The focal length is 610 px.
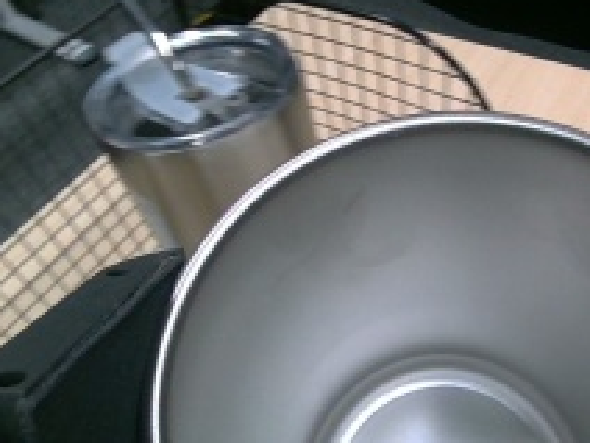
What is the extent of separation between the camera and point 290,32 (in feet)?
1.988

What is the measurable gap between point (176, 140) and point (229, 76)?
41mm

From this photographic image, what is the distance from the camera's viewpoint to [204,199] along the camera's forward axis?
253mm

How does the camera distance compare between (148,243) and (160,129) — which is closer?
(160,129)

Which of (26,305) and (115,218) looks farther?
(115,218)

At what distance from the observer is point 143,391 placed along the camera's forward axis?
8.3cm

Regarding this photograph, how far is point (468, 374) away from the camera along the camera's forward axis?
0.115m

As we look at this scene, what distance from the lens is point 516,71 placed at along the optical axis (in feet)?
1.660

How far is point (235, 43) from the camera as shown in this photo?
276mm

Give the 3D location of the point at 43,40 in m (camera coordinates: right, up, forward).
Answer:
(-0.666, 0.488, 1.815)

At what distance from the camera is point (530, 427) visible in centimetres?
10.8

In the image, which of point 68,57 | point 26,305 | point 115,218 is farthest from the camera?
point 68,57

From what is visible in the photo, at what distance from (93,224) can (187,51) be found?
22.4cm

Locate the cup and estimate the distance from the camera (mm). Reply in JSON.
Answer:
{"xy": [477, 332], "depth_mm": 112}

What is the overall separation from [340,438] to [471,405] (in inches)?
1.03

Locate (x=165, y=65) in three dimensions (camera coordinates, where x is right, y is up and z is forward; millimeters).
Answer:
(-52, 65, 270)

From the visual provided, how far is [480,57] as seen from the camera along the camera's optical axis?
528 millimetres

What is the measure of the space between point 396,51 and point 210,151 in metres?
0.372
